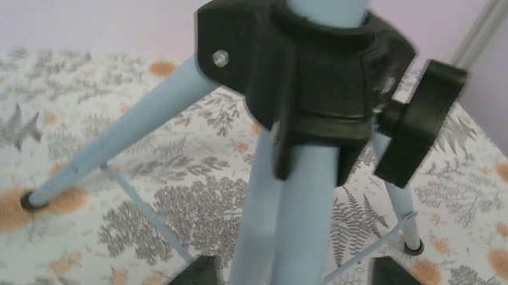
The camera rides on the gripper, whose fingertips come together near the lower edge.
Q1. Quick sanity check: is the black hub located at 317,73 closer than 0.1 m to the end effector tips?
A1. Yes

